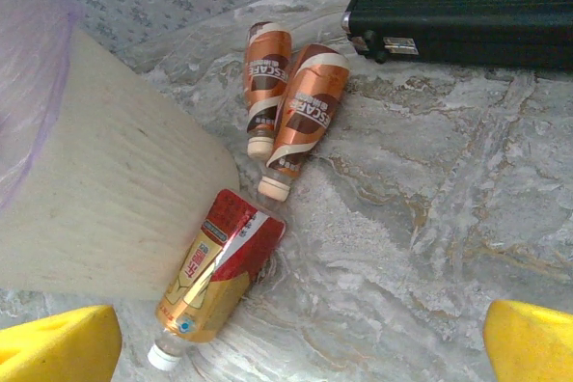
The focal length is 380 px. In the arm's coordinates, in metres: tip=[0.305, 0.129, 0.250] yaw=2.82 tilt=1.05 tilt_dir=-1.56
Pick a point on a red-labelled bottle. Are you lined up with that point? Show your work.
Red-labelled bottle: pixel (216, 277)
Where the gripper would land, going straight down: (466, 366)
Error right in the picture ≈ -0.190 m
Error up in the picture ≈ 0.080 m
Picture right, in the arm's axes = (cos(yaw), sin(yaw)) = (cos(2.82), sin(2.82)) = (-0.949, 0.316)
Picture up, in the arm's axes = (-sin(yaw), cos(yaw)) = (-0.316, -0.949)
Move = error right * picture right + error up * picture up = -0.190 * (-0.949, 0.316) + 0.080 * (-0.316, -0.949) = (0.155, -0.136) m
Target = tip + move = (0.305, 0.129) + (0.155, -0.136) = (0.460, -0.007) m
Distance to move = sqrt(0.155^2 + (-0.136)^2) = 0.206 m
Lined up (within 0.02 m)? 0.206 >= 0.02, so no
